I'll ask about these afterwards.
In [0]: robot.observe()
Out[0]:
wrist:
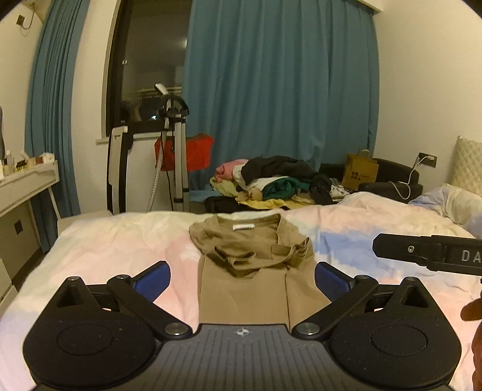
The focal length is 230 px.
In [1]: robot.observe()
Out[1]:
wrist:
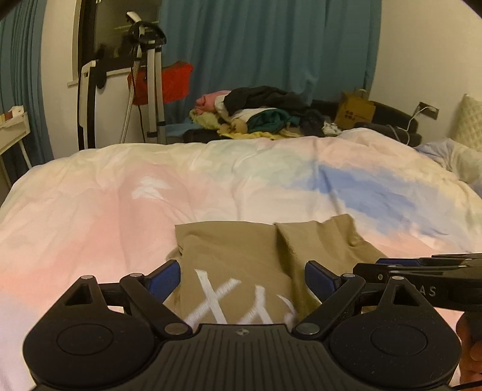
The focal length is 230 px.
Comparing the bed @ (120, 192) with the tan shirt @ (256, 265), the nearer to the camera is the tan shirt.
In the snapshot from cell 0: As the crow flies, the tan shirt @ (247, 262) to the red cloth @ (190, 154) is 1.0 metres.
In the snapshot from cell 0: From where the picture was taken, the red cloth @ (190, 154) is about 1.2 metres away.
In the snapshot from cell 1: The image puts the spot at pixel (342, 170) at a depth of 0.4 metres.
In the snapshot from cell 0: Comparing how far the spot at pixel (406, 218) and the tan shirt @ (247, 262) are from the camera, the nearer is the tan shirt @ (247, 262).
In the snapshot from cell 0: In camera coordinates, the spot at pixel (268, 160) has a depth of 1.3 metres.
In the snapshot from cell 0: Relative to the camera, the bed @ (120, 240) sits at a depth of 0.5 metres.
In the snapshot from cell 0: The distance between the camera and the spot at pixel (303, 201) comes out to 1.4 metres.
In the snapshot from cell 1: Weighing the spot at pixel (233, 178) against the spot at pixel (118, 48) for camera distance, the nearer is the spot at pixel (233, 178).
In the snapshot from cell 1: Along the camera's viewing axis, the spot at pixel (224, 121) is 1.2 metres out.
